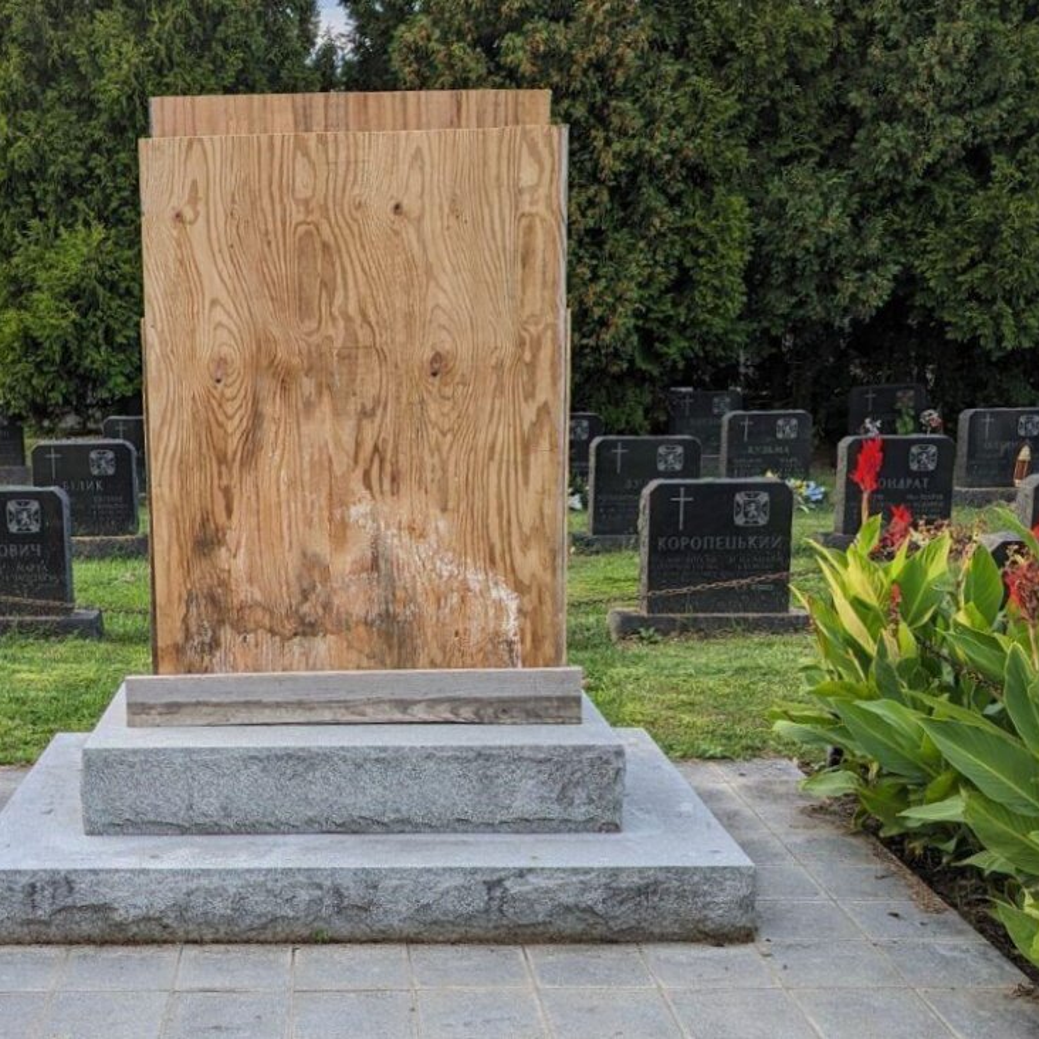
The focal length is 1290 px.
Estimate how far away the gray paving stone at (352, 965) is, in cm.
309.4
